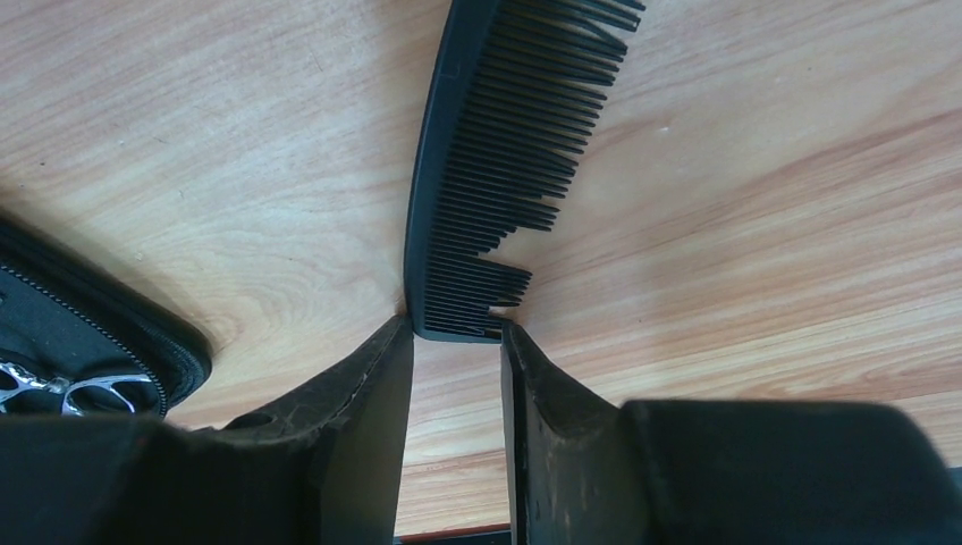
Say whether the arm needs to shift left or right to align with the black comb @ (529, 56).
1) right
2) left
1

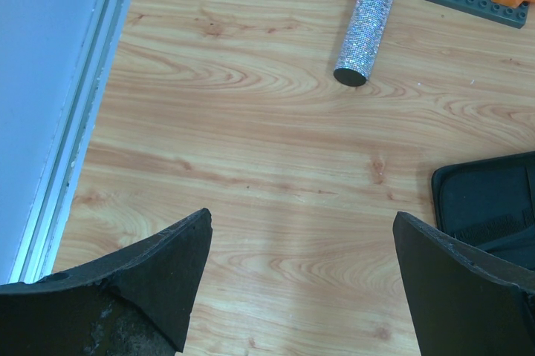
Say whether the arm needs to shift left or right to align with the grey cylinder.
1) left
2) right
2

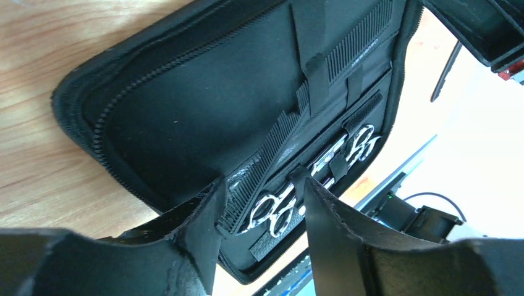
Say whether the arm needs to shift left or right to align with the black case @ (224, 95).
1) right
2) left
2

